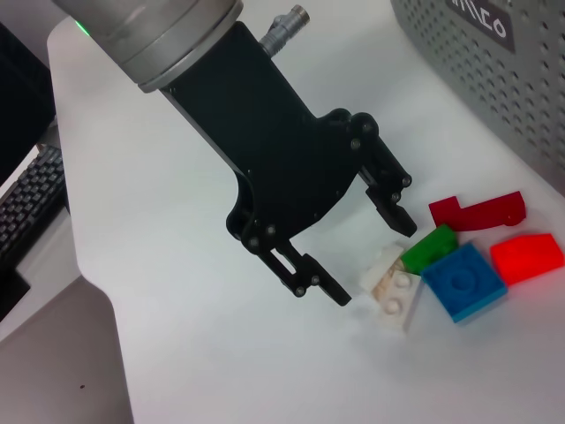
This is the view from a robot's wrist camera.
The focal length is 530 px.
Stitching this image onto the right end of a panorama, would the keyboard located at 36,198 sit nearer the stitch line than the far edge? Yes.
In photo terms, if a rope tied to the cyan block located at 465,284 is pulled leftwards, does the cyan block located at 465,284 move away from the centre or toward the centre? Toward the centre.
